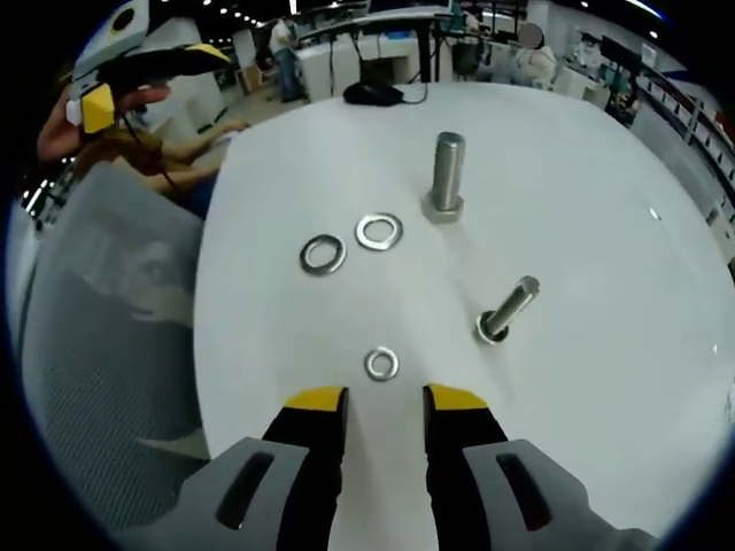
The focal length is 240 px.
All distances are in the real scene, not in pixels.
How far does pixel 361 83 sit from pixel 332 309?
39.7 centimetres

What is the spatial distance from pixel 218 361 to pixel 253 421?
5.2 centimetres

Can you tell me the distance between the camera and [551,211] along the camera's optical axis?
7.00 inches

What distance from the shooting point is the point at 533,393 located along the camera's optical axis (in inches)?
4.38

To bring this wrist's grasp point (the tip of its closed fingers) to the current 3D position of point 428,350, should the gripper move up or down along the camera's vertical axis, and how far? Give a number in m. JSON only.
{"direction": "up", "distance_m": 0.021}

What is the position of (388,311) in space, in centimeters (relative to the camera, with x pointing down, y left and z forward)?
(1.9, -0.8, 14.9)

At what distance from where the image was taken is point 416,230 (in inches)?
7.04

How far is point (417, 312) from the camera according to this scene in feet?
0.480

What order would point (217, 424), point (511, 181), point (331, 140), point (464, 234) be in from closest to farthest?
point (217, 424), point (464, 234), point (511, 181), point (331, 140)

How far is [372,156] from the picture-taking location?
237mm

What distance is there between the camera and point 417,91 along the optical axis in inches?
14.13

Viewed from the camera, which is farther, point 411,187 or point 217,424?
point 411,187

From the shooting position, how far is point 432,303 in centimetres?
14.8

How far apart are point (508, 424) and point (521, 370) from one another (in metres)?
0.033

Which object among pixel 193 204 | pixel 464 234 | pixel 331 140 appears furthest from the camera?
pixel 193 204

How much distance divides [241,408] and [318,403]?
83 millimetres

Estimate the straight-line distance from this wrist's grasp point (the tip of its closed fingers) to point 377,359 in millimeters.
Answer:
19

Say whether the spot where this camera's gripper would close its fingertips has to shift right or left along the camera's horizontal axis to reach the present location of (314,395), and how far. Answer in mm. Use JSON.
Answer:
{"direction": "left", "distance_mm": 30}

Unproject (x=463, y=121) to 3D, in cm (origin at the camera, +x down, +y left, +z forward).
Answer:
(-22.5, -12.3, 27.5)

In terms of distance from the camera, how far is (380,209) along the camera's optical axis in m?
0.194

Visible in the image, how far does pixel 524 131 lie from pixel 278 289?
379 millimetres

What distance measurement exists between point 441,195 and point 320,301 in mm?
112

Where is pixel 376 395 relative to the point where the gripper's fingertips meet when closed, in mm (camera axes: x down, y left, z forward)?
(2, 4, -1)

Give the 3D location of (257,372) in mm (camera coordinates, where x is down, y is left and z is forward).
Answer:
(59, 76, 136)

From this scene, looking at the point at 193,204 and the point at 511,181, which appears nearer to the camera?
the point at 511,181

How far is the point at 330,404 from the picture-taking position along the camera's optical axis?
0.085m

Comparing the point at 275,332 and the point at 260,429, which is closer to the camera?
the point at 260,429
